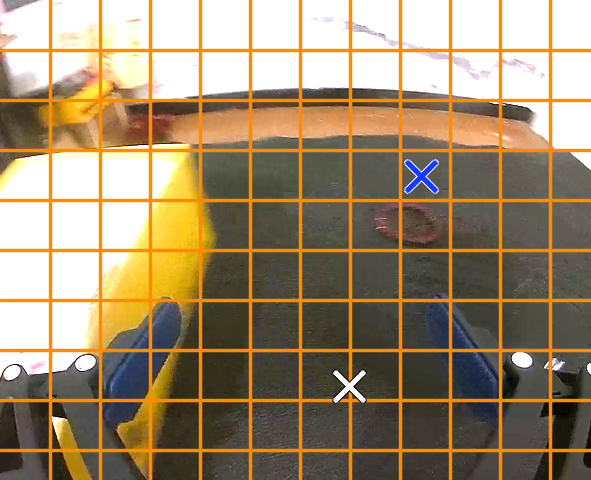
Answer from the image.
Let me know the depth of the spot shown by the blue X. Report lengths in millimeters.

356 mm

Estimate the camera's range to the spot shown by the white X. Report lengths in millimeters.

199 mm

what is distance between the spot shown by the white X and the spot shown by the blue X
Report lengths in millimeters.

272 mm

